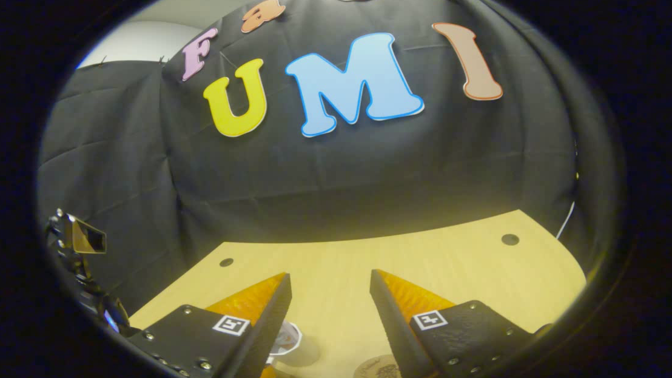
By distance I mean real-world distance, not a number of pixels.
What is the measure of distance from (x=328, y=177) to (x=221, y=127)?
0.490 metres

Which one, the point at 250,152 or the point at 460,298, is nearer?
the point at 460,298

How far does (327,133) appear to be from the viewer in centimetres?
54.5

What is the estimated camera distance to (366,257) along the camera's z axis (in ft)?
1.599

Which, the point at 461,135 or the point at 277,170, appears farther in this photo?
the point at 277,170

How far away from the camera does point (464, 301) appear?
245mm

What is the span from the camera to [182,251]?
28.80 inches

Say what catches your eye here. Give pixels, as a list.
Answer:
- coaster (376,373)

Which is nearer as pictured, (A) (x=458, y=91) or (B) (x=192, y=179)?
(A) (x=458, y=91)

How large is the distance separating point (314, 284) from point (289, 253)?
188 mm

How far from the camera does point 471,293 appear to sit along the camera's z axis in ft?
0.835

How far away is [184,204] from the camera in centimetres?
82.2

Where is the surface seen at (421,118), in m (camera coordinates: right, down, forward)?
(0.218, -0.201, 0.431)

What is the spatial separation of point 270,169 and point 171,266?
75.4 centimetres

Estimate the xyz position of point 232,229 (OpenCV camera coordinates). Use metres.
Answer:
(-0.475, 0.209, 0.796)

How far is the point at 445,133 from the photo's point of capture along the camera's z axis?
0.425 m

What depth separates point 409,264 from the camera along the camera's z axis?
0.415 metres

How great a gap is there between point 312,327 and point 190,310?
1.003ft
